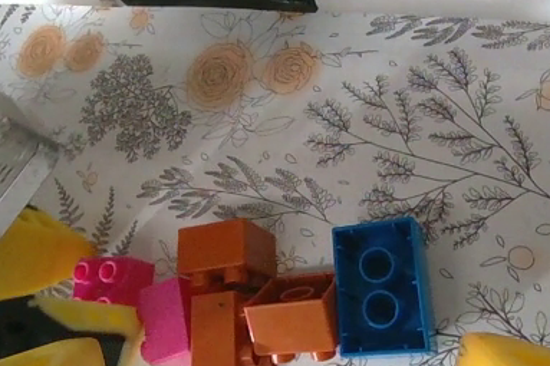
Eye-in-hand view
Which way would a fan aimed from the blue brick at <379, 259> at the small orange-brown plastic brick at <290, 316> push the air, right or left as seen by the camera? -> Left.
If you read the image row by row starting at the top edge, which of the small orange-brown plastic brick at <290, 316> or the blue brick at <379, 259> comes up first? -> The blue brick.
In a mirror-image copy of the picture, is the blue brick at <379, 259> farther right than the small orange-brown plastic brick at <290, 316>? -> No.
